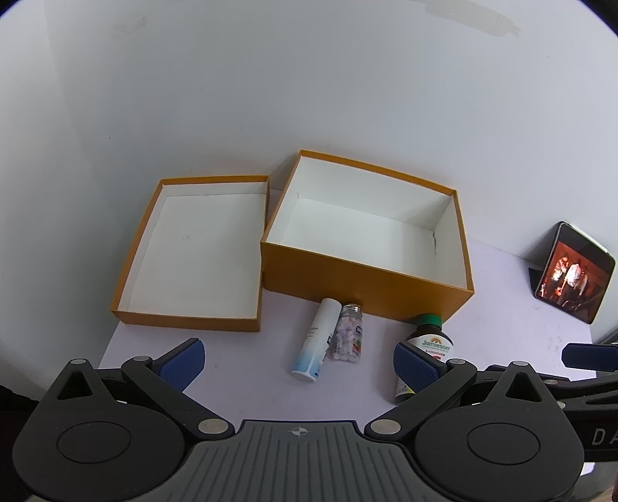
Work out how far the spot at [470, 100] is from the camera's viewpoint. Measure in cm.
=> 45.3 centimetres
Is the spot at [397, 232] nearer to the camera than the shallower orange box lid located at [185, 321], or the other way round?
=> the shallower orange box lid located at [185, 321]
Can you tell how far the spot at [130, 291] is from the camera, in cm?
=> 51.5 centimetres
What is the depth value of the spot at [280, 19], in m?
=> 0.401 metres
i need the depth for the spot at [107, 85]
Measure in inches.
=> 20.0 inches
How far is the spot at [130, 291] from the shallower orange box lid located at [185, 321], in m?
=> 0.160 metres
